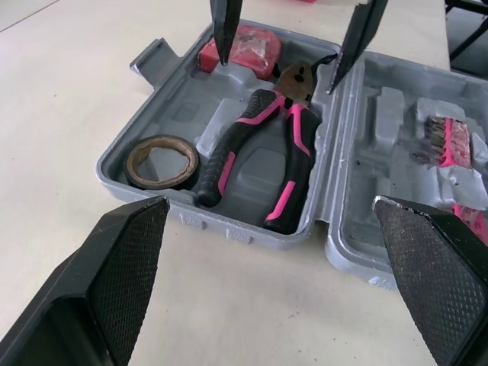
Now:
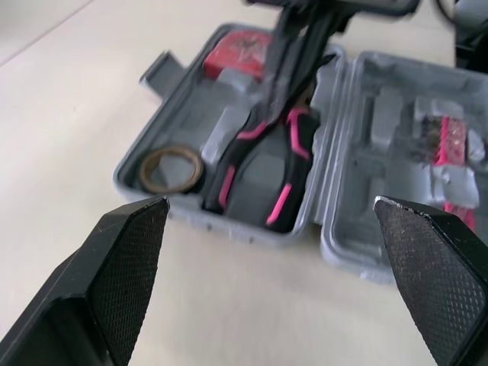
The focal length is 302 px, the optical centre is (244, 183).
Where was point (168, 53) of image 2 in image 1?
[161, 42]
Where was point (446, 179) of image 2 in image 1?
[453, 181]
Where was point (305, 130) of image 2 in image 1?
[306, 126]
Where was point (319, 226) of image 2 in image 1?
[326, 226]
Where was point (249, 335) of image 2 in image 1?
[249, 347]
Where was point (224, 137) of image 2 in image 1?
[221, 130]
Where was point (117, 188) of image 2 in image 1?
[100, 180]
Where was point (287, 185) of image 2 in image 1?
[290, 182]
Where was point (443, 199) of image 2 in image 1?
[452, 201]
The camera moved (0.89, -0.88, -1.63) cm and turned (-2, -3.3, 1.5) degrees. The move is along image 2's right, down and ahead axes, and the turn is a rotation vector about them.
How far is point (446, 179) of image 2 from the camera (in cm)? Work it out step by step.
In image 1: (453, 181)
Lens distortion: small
Corrected for the turn = (453, 181) rotated by (2, 3.3, -1.5) degrees = (480, 164)
Shift in x = 480 - 446 = 34 px
Pixels from centre = 480 - 244 = 236 px
Depth = (focal length * move right - pixels from centre * move ahead) / shift = (302 * 0.89 - 236 * (-1.63)) / 34 = (268.78 - (-384.68)) / 34 = 653.46 / 34 = 19.2 cm
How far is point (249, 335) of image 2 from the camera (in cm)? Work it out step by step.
In image 1: (249, 347)
Lens distortion: small
Corrected for the turn = (249, 347) rotated by (2, 3.3, -1.5) degrees = (270, 334)
Shift in x = 270 - 249 = 21 px
Pixels from centre = 270 - 244 = 26 px
Depth = (focal length * move right - pixels from centre * move ahead) / shift = (302 * 0.89 - 26 * (-1.63)) / 21 = (268.78 - (-42.38)) / 21 = 311.16 / 21 = 14.8 cm
